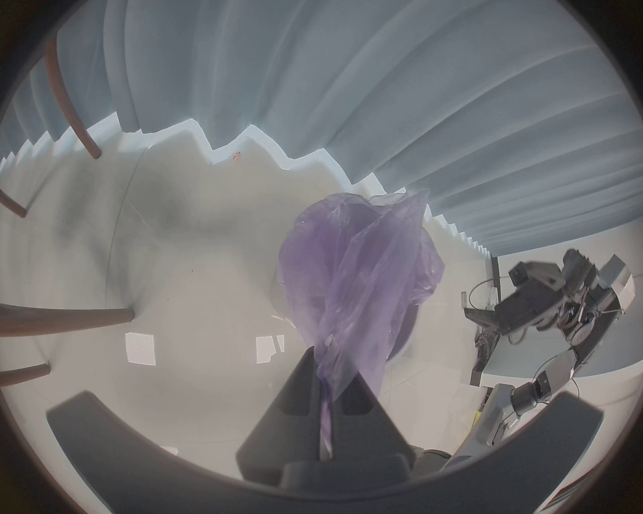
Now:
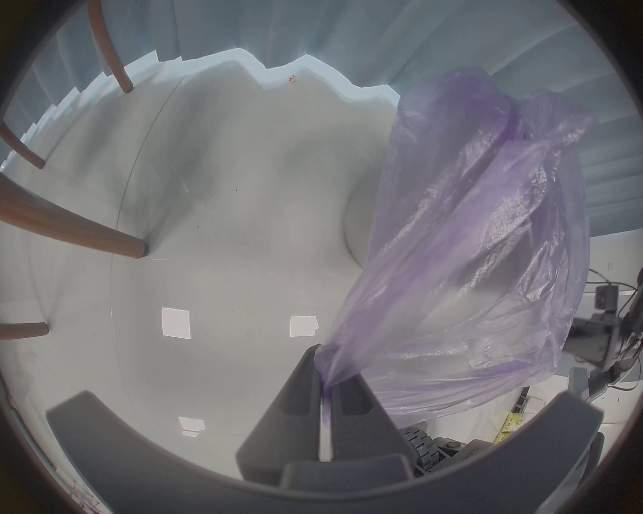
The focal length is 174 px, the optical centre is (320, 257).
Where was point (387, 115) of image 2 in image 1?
[318, 181]
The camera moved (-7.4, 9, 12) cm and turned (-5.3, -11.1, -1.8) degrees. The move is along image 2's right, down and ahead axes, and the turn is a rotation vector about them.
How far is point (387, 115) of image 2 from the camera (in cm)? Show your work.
Same point in image 1: (318, 181)
Lens distortion: too large to triangulate
Estimated depth ≈ 34.4 cm
